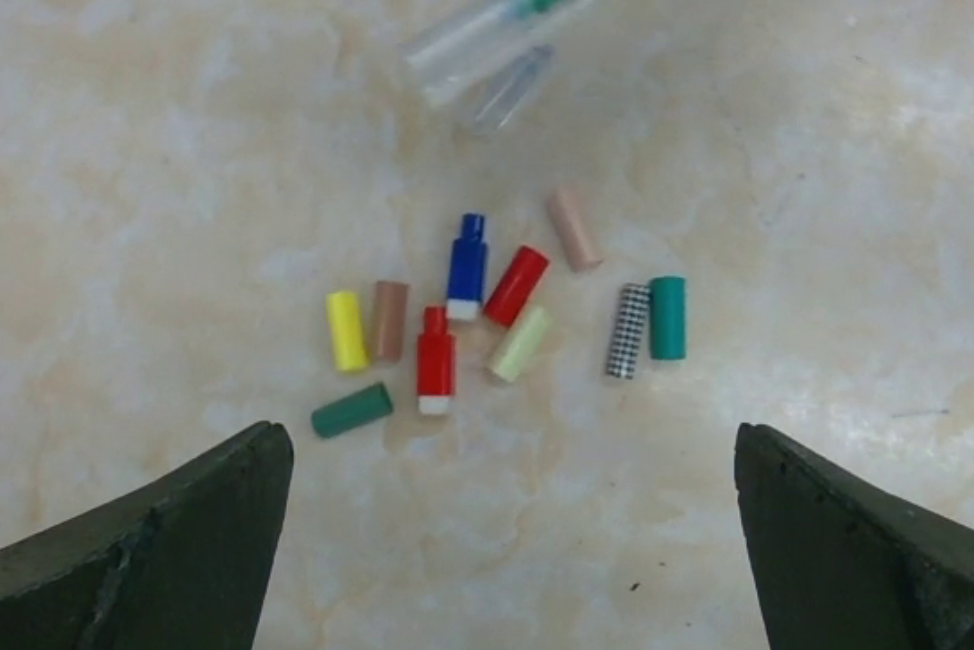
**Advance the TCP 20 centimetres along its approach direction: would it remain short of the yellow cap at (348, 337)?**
No

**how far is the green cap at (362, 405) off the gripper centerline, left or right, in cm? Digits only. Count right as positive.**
-5.7

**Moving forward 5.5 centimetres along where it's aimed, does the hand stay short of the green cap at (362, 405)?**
Yes

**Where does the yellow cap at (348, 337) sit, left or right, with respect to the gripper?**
left

